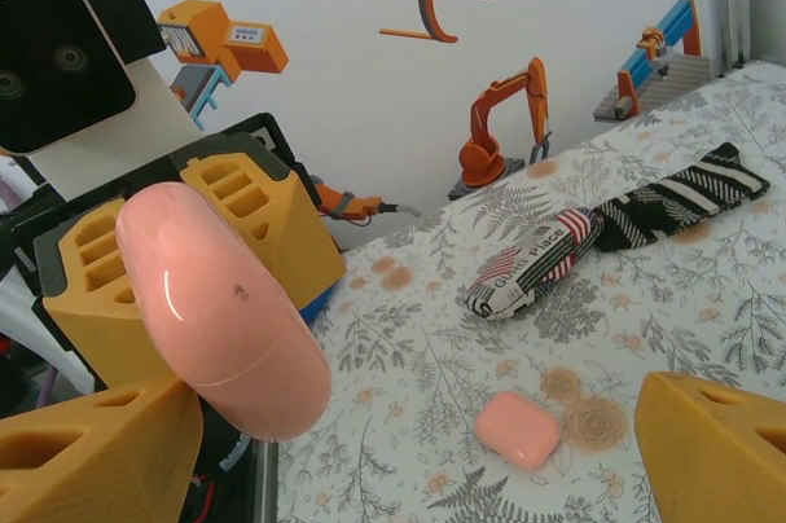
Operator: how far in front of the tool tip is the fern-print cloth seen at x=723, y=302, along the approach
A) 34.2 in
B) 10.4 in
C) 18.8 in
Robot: B
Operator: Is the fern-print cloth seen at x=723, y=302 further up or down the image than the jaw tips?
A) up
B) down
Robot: A
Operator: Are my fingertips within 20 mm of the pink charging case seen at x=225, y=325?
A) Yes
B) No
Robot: B
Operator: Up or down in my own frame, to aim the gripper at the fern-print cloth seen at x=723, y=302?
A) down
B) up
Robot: A
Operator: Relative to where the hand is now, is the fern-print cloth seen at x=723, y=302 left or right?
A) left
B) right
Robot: B
